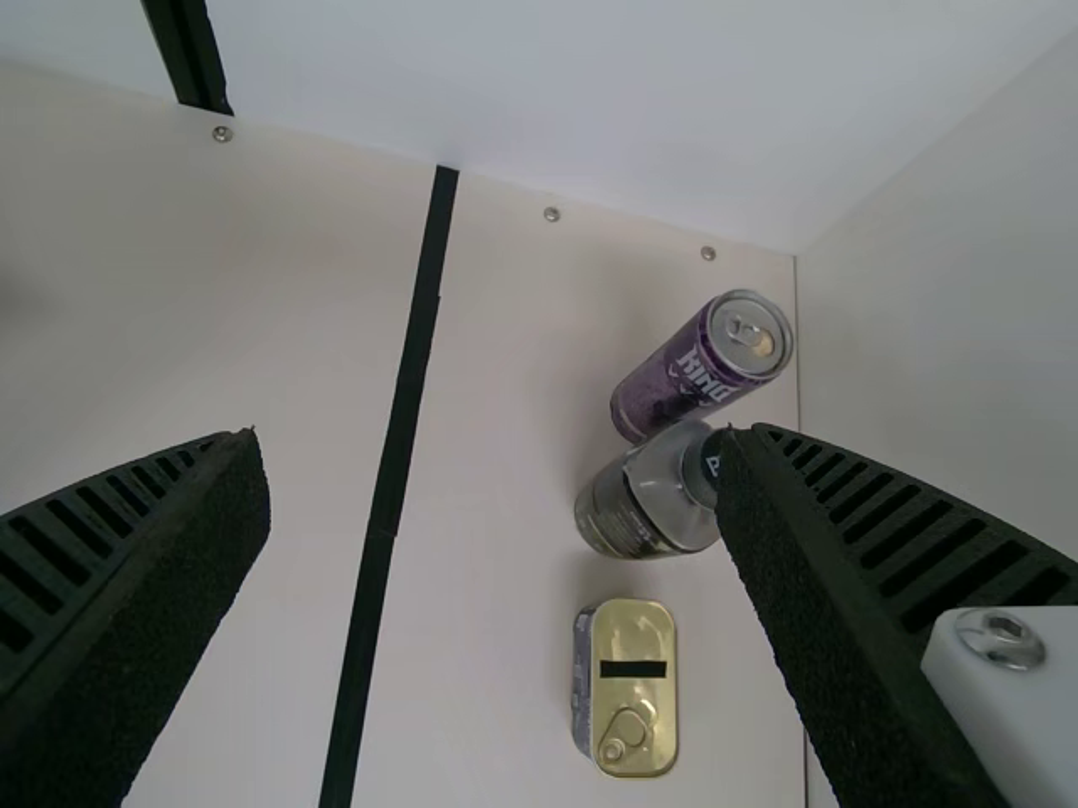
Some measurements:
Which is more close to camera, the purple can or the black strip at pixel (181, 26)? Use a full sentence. In this photo, of the purple can and the black strip at pixel (181, 26), the one closer to the camera is the purple can.
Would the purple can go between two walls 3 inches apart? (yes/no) Yes
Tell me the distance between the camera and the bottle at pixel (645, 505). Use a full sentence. The bottle at pixel (645, 505) has a depth from the camera of 14.0 inches.
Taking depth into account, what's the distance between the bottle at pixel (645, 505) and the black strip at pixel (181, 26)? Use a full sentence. Taking depth into account, the bottle at pixel (645, 505) and the black strip at pixel (181, 26) are 16.7 inches apart.
